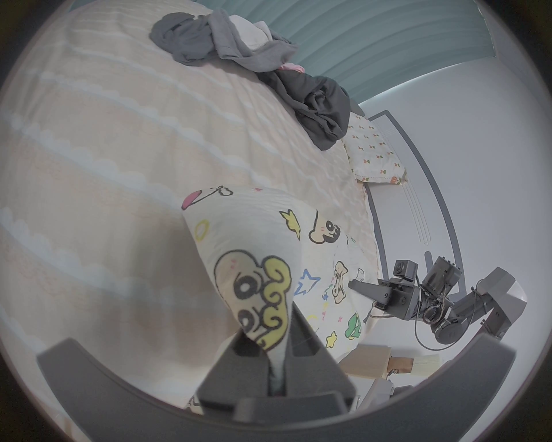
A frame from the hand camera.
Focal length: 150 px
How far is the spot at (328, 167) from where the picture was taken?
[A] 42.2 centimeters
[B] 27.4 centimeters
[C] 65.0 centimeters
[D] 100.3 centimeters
[A] 42.2 centimeters
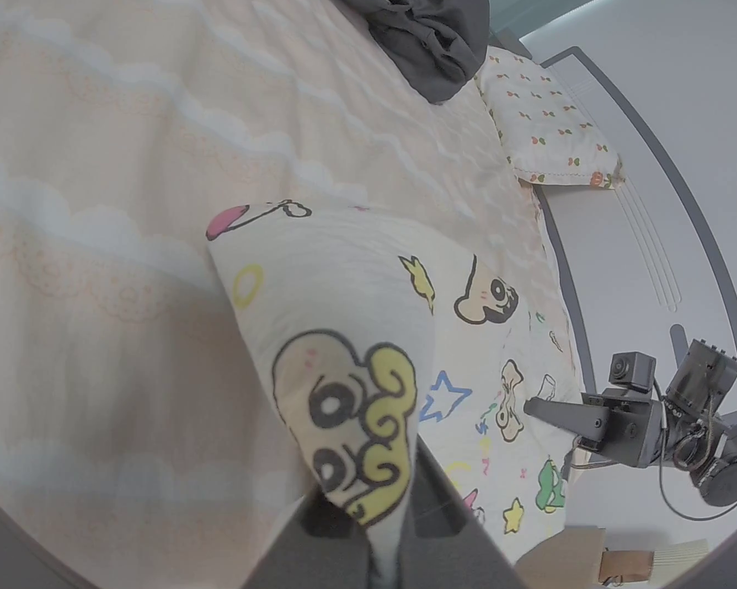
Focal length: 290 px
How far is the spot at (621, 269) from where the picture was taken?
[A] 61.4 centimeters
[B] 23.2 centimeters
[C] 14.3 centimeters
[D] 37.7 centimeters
[A] 61.4 centimeters
